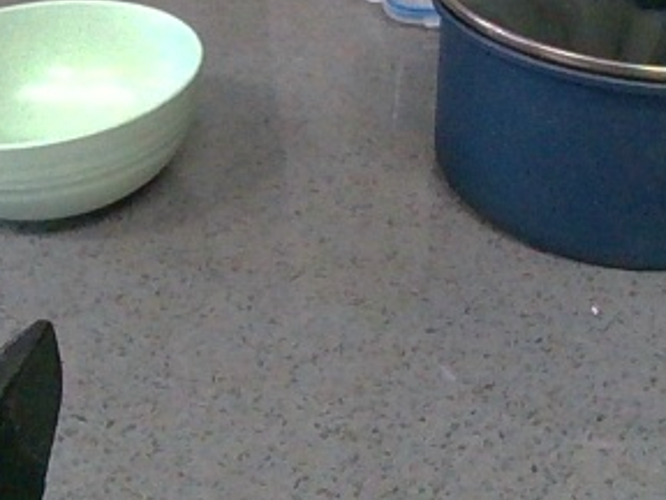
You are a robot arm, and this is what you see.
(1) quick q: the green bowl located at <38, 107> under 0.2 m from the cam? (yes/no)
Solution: no
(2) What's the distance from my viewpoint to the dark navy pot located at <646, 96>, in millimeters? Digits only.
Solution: 311
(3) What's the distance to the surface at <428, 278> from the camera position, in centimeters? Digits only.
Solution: 36.2
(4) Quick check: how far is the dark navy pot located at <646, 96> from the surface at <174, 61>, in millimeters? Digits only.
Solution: 209
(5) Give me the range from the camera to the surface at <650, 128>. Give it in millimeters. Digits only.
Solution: 319
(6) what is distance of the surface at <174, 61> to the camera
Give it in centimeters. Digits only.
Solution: 41.3
